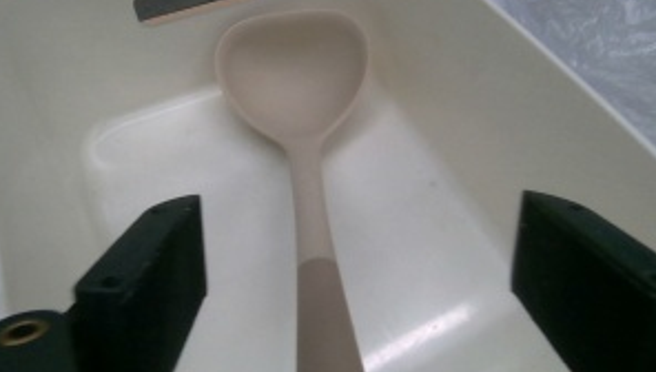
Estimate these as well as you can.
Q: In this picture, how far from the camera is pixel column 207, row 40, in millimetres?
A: Roughly 272 mm.
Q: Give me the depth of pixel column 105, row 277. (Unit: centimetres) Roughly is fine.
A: Roughly 7 cm.
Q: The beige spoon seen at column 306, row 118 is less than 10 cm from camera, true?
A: No.
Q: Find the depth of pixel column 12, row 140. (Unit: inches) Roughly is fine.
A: Roughly 7 in.
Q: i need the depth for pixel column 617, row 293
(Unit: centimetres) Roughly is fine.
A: Roughly 8 cm.
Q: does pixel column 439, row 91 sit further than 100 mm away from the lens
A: Yes.
